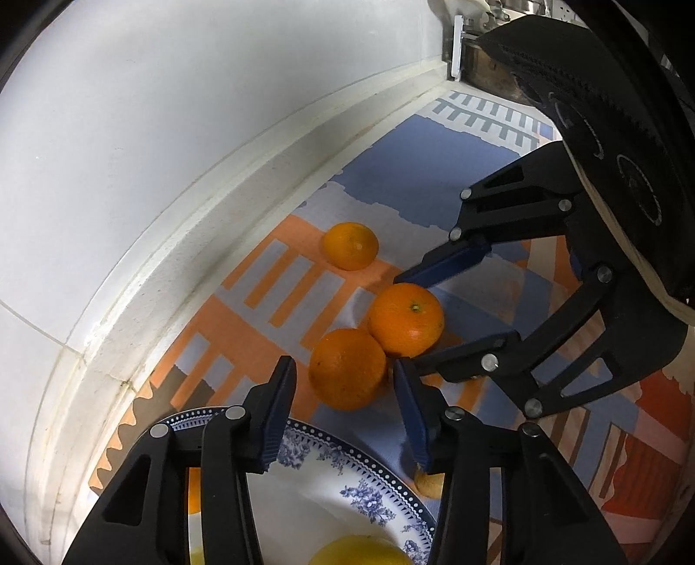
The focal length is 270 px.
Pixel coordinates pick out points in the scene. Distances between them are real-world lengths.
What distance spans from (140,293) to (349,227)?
14.9 centimetres

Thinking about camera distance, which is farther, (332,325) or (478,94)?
(478,94)

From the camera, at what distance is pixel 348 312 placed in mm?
162

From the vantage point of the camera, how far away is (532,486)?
1.65 inches

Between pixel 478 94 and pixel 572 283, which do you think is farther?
pixel 478 94

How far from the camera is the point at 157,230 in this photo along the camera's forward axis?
14.8 cm

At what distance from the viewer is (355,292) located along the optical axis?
169 millimetres

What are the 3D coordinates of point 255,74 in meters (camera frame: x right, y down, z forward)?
(-0.067, -0.167, 0.142)

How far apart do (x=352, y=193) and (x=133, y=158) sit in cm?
17.0

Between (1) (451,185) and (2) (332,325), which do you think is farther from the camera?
(1) (451,185)

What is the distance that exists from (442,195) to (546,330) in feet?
0.53

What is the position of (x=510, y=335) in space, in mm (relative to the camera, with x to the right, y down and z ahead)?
(68, 17, 94)

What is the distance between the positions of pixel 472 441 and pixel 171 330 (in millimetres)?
196

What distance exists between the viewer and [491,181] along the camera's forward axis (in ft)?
0.40

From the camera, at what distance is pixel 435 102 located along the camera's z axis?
0.31m

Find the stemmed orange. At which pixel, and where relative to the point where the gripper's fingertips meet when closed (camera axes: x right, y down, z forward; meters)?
(406,319), offset (0.029, -0.024, -0.009)

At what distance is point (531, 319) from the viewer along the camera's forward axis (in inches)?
5.71

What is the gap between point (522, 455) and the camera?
0.06 metres
